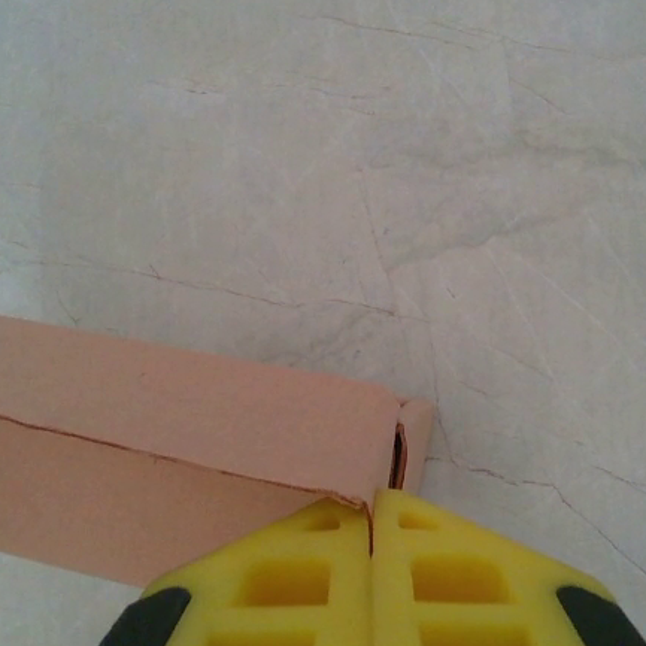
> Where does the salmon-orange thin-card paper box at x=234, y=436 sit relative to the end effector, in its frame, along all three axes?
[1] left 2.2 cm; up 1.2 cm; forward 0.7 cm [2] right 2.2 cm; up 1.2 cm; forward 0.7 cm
1
